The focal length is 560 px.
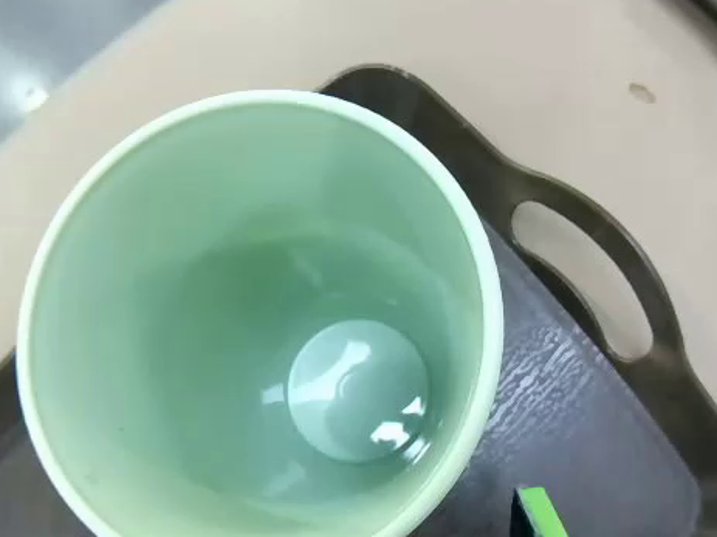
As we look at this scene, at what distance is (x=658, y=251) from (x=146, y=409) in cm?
24.7

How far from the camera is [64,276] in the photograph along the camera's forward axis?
9.6cm

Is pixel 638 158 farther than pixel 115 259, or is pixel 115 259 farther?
pixel 638 158

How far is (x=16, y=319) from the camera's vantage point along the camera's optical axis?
0.794 ft

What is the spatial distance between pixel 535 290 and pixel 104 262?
0.193 meters

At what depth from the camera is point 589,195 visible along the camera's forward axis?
0.265 metres

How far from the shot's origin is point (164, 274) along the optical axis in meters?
0.124

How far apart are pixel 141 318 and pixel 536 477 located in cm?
18.1

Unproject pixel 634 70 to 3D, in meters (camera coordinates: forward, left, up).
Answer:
(0.286, -0.160, 0.116)

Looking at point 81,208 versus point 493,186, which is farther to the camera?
point 493,186

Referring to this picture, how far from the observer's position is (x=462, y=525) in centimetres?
21.8

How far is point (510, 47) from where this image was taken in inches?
11.29

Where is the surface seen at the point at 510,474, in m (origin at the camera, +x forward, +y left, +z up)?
(0.224, -0.066, -0.087)

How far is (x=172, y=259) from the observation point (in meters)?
0.123

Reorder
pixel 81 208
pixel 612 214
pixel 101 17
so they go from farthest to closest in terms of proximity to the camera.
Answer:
pixel 101 17
pixel 612 214
pixel 81 208

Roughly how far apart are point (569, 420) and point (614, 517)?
0.051 meters

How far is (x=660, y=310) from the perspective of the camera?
228 millimetres

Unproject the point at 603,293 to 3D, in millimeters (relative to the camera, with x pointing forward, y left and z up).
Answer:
(252, -117, -10)

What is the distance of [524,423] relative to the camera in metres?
0.230

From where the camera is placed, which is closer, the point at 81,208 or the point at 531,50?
the point at 81,208

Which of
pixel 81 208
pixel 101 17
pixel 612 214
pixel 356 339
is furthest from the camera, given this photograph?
pixel 101 17

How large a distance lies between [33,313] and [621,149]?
0.915 ft

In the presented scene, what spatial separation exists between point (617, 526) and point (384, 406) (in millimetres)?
131
